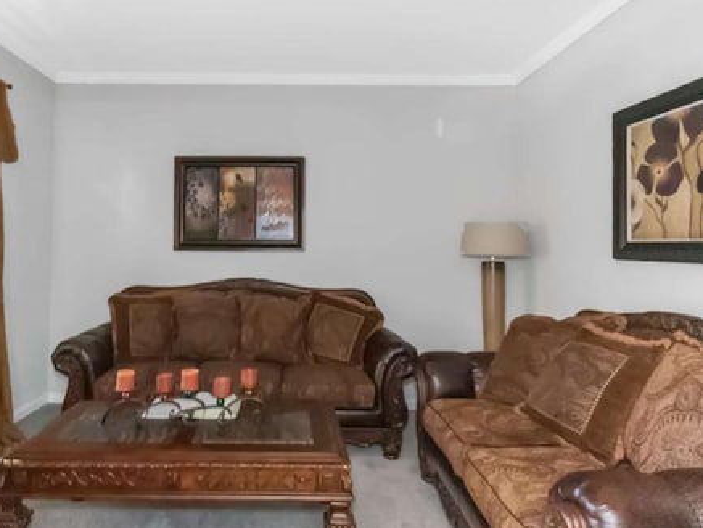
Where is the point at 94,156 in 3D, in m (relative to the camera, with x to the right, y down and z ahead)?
(-2.05, -0.85, 3.84)

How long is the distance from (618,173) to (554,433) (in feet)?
4.92

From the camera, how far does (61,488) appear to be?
1.79 metres

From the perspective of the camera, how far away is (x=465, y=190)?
4.09 meters

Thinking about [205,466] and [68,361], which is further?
[68,361]

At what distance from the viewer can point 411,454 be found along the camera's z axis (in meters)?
3.14

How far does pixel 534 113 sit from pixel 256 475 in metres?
3.23

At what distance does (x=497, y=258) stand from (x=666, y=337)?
1.71 m

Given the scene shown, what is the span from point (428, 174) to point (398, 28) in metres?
1.22

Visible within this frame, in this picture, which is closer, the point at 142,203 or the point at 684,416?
the point at 684,416

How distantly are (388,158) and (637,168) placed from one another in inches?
71.0

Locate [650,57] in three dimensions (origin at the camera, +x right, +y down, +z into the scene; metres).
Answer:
(1.49, -1.04, 2.65)

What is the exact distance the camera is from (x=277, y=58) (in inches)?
141

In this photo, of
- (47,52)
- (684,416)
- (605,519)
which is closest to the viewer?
(605,519)

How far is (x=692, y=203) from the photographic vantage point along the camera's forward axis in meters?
2.36

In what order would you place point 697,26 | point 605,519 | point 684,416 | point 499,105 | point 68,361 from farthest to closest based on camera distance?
point 499,105
point 68,361
point 697,26
point 684,416
point 605,519

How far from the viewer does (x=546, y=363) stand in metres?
2.46

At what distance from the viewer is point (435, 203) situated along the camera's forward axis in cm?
407

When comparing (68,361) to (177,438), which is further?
(68,361)

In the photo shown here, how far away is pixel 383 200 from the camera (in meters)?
4.03

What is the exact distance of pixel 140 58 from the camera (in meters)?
3.54

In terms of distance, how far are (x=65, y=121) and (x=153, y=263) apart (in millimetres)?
1324

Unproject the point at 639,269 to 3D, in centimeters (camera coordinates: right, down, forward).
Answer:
(148, 3, 273)
